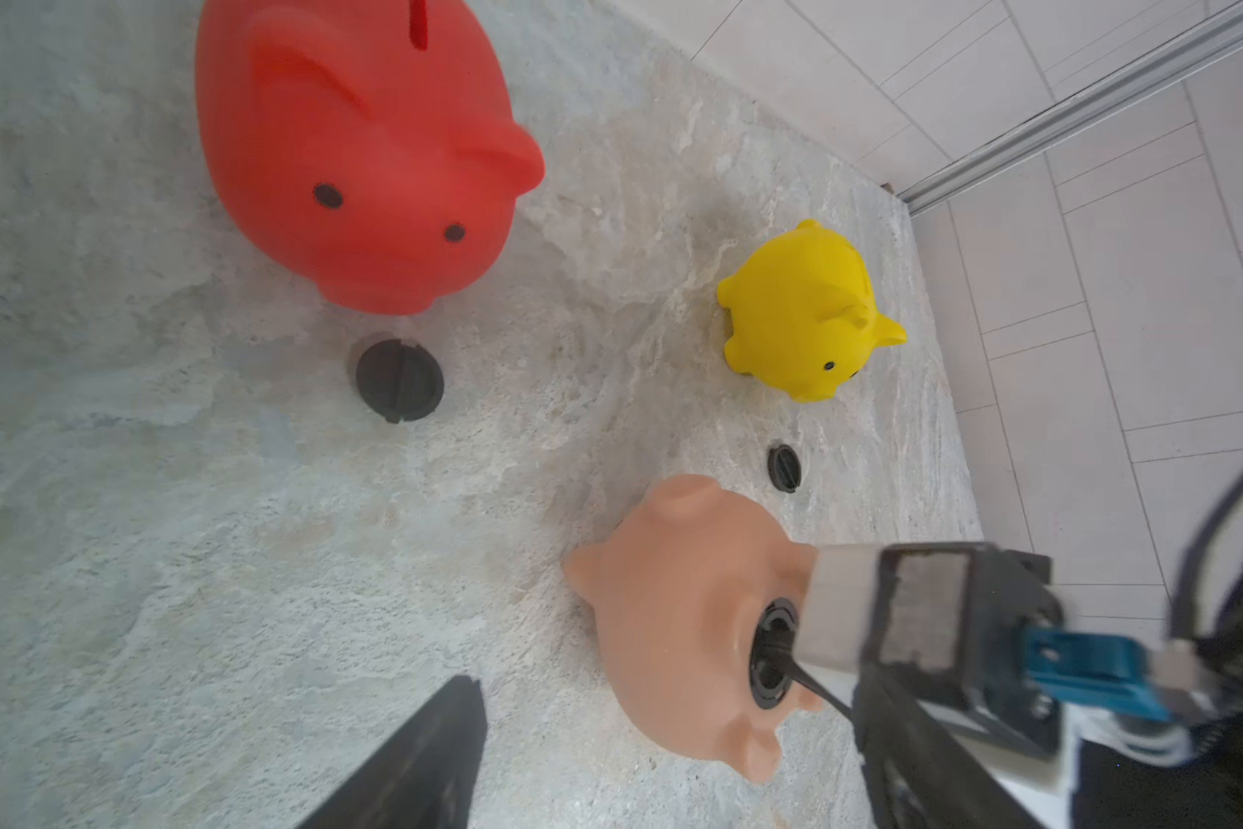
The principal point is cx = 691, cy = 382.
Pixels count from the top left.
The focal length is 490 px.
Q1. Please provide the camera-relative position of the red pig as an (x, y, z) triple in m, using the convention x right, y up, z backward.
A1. [-0.093, 0.073, -0.152]

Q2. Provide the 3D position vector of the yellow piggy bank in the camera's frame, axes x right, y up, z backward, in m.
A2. [0.085, 0.068, -0.329]

